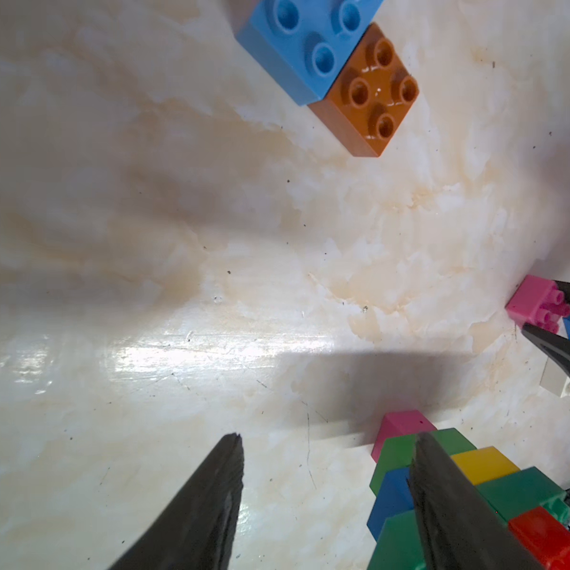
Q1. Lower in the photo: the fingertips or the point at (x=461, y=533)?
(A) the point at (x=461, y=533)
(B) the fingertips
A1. A

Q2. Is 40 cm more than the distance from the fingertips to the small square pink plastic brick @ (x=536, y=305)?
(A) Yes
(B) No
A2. A

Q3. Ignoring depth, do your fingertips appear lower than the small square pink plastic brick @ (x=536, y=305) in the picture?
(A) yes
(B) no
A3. A

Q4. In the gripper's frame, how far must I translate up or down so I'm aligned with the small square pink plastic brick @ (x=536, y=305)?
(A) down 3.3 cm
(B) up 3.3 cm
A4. A

